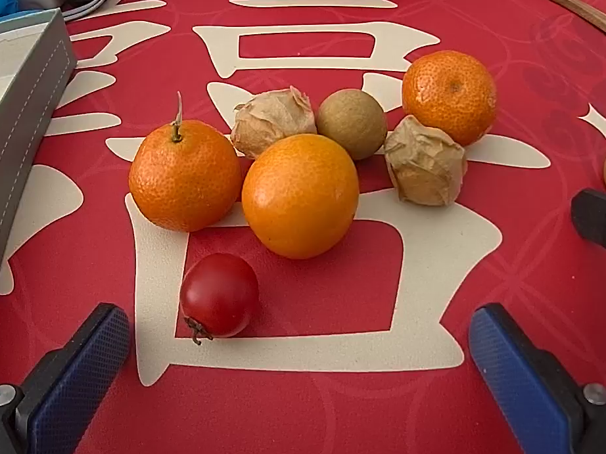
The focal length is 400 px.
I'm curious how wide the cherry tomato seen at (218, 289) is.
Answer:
Approximately 2.1 cm.
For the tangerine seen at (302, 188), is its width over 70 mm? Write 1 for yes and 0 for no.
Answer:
0
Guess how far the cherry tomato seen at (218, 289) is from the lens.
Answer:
10.2 cm.
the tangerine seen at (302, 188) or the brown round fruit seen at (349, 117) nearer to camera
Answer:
The tangerine.
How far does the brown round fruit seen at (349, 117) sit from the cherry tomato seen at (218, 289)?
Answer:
Roughly 6.9 cm in a straight line.
